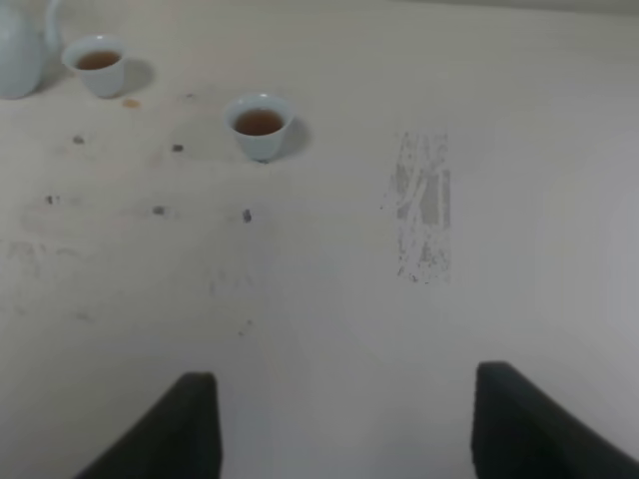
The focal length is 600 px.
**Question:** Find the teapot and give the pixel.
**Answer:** column 15, row 45

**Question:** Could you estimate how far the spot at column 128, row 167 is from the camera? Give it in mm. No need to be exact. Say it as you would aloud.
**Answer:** five hundred thirty-four millimetres

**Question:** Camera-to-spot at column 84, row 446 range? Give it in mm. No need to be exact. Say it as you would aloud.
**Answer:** one hundred millimetres

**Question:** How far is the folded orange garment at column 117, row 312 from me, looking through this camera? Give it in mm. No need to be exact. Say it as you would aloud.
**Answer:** not in the image

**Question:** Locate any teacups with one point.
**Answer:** column 98, row 62

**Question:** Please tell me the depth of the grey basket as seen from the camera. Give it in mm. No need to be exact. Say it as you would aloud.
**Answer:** no grey basket in view

